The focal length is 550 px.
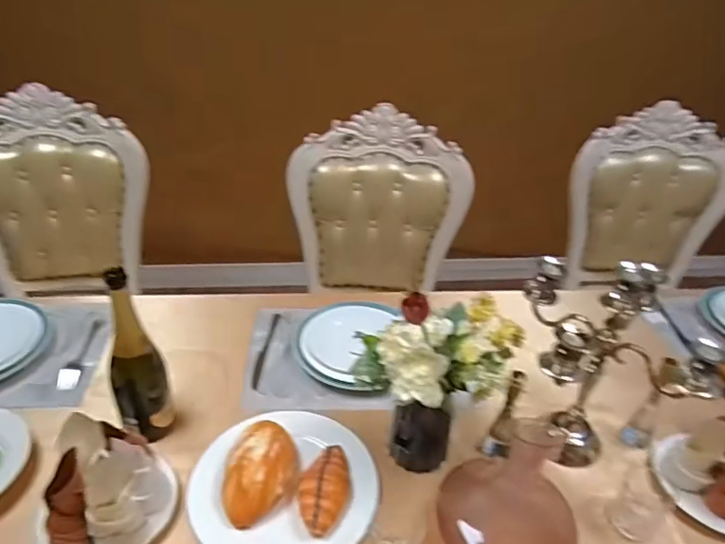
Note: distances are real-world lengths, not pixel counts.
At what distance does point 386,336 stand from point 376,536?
28.7 centimetres

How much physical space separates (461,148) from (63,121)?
111.7 centimetres

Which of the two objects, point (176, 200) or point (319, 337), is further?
point (176, 200)

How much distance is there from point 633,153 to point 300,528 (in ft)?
5.14

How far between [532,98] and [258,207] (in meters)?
0.84

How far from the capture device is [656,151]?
177.5cm

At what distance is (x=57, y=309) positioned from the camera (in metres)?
1.15

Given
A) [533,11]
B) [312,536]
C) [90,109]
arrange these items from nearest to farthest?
[312,536] → [533,11] → [90,109]

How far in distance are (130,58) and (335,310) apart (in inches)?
33.10

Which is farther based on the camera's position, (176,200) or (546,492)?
(176,200)

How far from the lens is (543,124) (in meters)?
1.59

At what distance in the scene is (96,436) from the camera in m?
0.78

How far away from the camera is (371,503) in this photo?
32.76 inches

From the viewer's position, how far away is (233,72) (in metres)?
1.43

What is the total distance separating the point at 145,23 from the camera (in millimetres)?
1312

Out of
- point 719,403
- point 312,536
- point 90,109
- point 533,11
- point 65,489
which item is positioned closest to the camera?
point 65,489

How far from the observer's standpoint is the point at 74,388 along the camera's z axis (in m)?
1.02

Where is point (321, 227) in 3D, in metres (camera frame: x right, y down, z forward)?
(-0.123, -0.133, 1.662)

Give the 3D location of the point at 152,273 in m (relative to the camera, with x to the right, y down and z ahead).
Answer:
(-0.675, 0.005, 1.766)

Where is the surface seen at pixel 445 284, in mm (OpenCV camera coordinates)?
(257, 40, 1698)

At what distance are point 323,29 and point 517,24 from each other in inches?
19.67

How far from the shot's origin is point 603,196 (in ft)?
6.01
